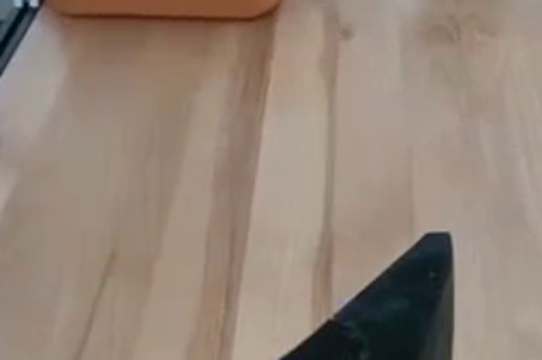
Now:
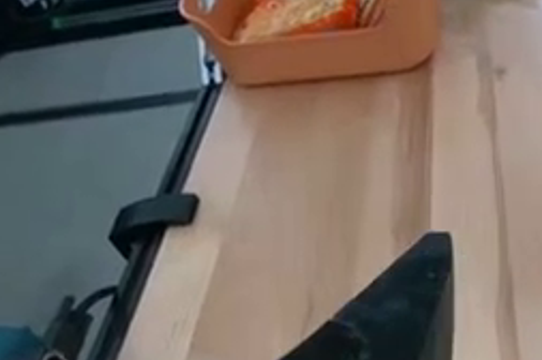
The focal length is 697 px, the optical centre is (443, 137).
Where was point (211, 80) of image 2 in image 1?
[24, 3]
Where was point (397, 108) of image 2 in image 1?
[233, 57]
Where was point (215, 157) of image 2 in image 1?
[20, 87]
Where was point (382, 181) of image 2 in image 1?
[208, 130]
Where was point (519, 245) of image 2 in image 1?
[344, 207]
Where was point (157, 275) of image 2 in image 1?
out of view
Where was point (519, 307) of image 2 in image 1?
[337, 269]
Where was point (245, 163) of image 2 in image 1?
[54, 98]
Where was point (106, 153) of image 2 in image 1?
out of view
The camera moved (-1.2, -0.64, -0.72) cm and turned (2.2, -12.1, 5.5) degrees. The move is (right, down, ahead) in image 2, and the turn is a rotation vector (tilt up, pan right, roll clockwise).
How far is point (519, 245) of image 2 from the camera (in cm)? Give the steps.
Match in image 1: (344, 207)
Lens distortion: small
Corrected for the turn = (344, 207) rotated by (-2.2, 12.1, -5.5) degrees = (500, 236)
Disparity in x = 500 - 519 = -19 px
Pixels from centre = 500 - 443 = 57 px
Depth = (focal length * move right - pixels from centre * move ahead) / disparity = (697 * (-1.2) - 57 * (-0.72)) / (-19) = (-836.4 - (-41.04)) / (-19) = -795.36 / (-19) = 41.9 cm
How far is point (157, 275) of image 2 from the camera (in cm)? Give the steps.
Match in image 1: out of view, so can't triangulate
Depth by eye ~ 44.0 cm
